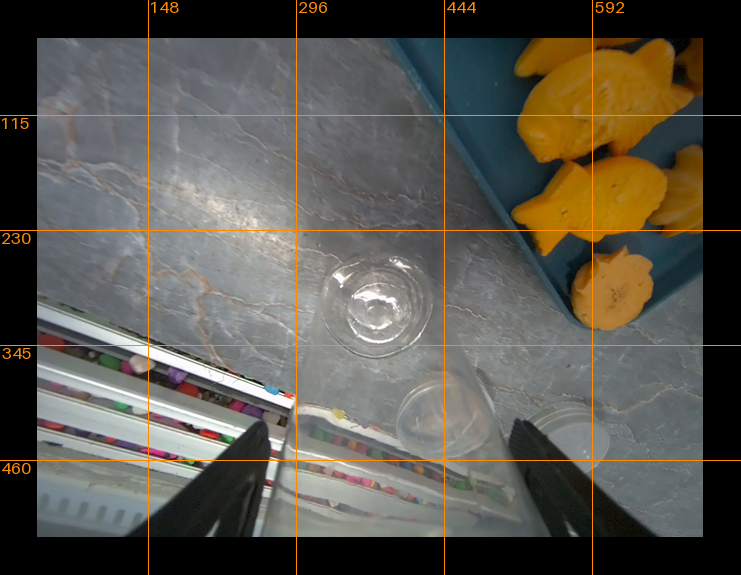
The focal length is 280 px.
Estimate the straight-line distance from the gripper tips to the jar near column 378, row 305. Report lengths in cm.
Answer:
About 6.9 centimetres
